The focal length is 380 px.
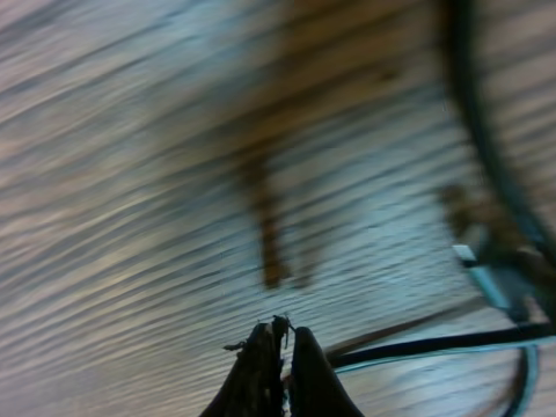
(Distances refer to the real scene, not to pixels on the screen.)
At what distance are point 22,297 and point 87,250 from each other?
0.030 m

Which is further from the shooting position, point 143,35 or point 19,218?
point 19,218

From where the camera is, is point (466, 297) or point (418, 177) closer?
point (418, 177)

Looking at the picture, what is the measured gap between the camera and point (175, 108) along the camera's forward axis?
7.9 centimetres

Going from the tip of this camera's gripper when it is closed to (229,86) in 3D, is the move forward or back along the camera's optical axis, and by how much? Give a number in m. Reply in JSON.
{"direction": "back", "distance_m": 0.019}

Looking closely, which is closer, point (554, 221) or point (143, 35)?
point (143, 35)

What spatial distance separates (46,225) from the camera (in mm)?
96

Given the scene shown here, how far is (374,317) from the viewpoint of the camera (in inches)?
4.42

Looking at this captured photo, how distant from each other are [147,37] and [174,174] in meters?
0.029

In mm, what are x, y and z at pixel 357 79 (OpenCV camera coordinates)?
(16, -26, 74)

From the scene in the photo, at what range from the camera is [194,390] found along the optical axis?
13.6 cm

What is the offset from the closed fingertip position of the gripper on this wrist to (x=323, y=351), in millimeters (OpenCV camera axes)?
(12, 12, 26)

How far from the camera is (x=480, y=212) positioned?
90 mm

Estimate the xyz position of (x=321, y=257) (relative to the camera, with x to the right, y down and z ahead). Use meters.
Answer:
(0.012, 0.013, 0.100)

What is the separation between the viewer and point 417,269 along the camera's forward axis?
3.97 inches

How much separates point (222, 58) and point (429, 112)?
4.3 cm

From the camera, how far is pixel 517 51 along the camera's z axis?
7.0 cm

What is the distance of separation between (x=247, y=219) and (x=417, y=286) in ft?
0.170

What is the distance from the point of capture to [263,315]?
0.371 ft

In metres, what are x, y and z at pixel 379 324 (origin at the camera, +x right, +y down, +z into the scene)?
(0.031, 0.036, 0.114)

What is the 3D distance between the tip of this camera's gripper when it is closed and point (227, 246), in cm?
3.0

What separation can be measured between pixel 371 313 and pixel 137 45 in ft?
0.301

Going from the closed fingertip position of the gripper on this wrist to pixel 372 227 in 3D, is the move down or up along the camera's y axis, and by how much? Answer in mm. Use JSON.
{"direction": "up", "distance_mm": 30}

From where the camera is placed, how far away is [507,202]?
8.8 centimetres

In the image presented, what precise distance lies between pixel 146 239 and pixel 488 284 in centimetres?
9.2
